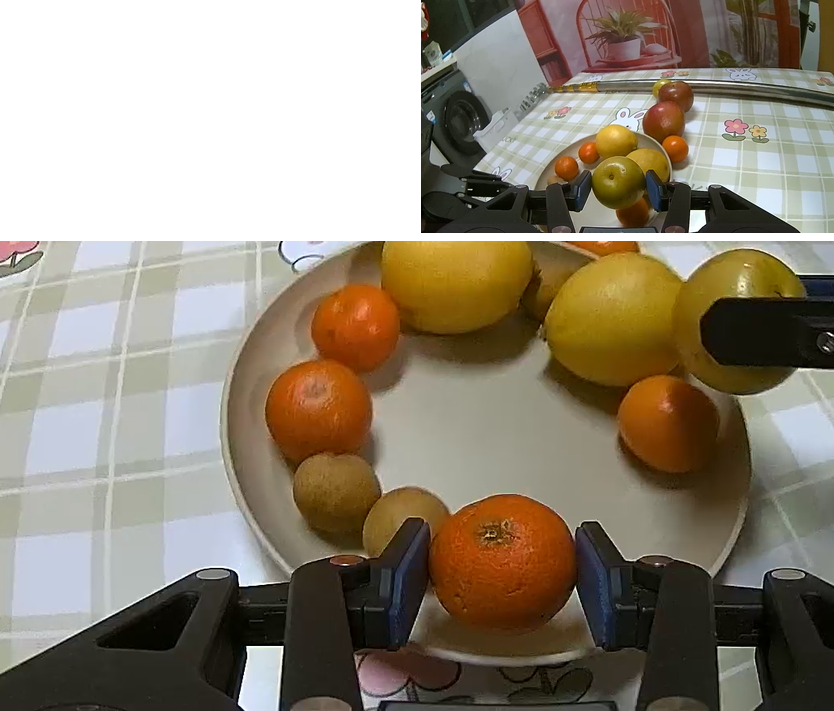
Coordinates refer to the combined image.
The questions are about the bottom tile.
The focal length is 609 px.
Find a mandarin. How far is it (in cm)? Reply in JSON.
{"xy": [503, 564], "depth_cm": 13.2}
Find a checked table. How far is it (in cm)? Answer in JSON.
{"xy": [65, 360], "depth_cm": 22.7}
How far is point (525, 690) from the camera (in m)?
0.179
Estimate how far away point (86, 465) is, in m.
0.199
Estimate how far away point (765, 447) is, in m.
0.259
